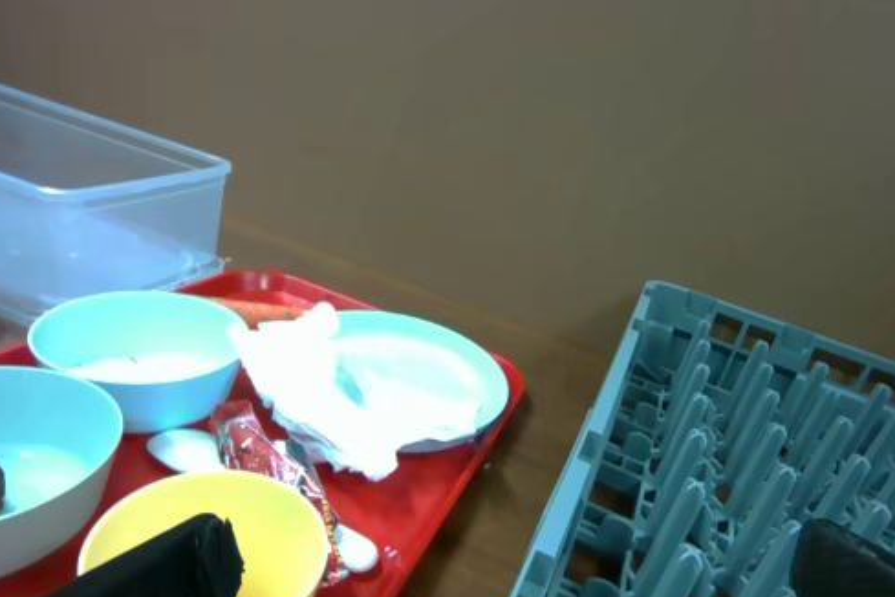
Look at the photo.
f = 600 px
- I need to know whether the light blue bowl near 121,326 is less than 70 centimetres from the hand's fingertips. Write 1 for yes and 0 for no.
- 1
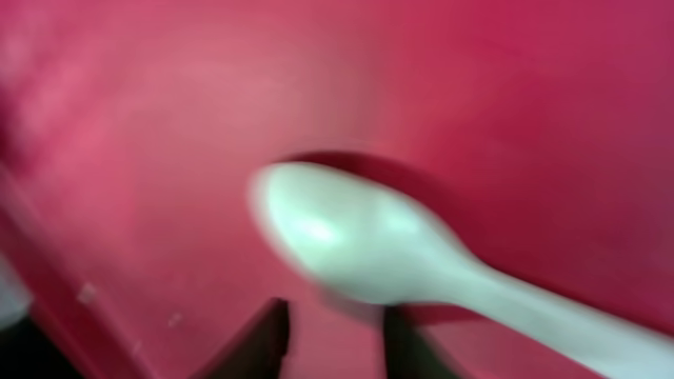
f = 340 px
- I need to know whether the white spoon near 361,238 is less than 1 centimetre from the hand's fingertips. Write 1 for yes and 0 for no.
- 0
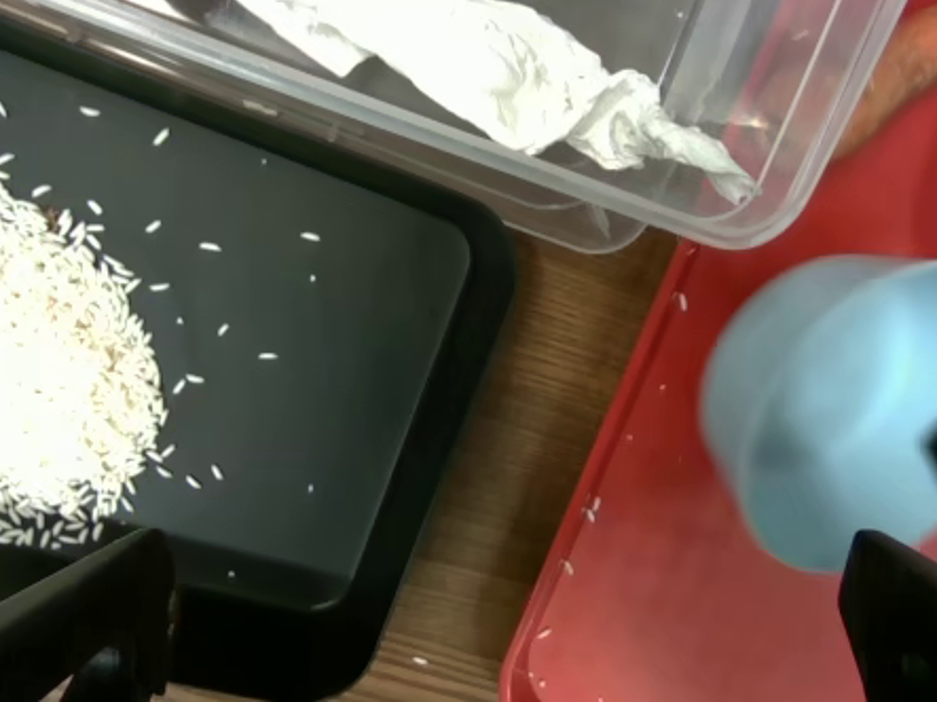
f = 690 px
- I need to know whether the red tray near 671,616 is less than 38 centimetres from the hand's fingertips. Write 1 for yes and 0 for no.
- 1
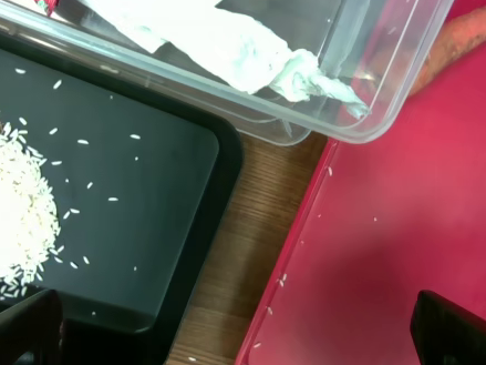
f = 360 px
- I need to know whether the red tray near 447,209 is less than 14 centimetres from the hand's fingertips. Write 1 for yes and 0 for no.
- 0
